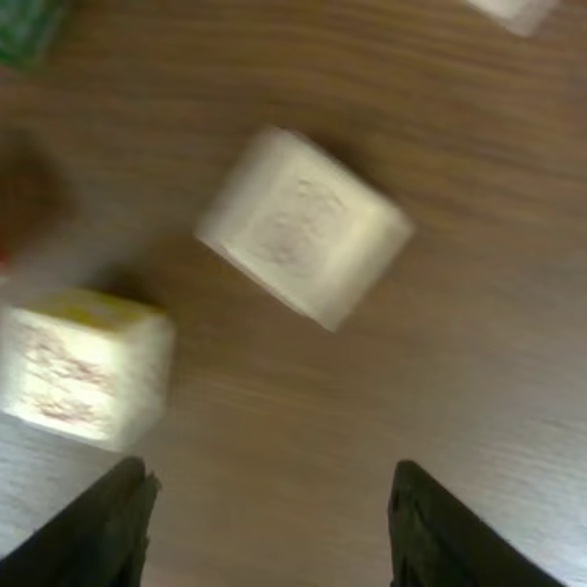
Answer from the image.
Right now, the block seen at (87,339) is 6.5 centimetres from the gripper tips.
